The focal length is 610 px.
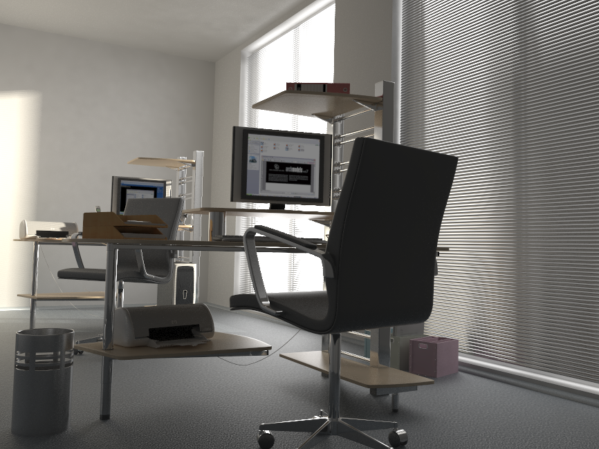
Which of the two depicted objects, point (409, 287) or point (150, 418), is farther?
point (150, 418)

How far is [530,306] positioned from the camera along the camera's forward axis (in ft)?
11.0

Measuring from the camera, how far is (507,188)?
3.52 m

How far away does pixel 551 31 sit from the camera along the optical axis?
3.28 metres

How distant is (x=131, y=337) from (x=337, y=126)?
1.65 meters

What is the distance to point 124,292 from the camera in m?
7.03

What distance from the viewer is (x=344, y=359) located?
126 inches

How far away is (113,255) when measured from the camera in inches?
100

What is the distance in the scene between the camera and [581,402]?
2.94 meters

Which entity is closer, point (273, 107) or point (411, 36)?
point (273, 107)

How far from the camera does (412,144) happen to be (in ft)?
14.0

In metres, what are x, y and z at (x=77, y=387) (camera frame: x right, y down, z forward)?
(-1.09, 0.80, 3.08)

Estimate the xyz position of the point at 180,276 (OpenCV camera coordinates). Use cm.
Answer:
(-99, 44, 516)

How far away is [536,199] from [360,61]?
202 cm

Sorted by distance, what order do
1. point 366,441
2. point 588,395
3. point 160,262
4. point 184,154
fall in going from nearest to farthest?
point 366,441 → point 588,395 → point 160,262 → point 184,154

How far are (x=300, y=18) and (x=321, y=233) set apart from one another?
7.10 ft

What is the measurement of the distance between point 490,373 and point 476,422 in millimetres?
964

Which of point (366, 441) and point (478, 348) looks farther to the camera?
point (478, 348)

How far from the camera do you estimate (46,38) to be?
6675 millimetres

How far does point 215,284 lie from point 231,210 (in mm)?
4583

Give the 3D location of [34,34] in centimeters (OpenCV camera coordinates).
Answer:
(-284, -205, 662)

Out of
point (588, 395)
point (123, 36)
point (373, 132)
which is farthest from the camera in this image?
point (123, 36)

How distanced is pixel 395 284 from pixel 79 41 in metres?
5.99
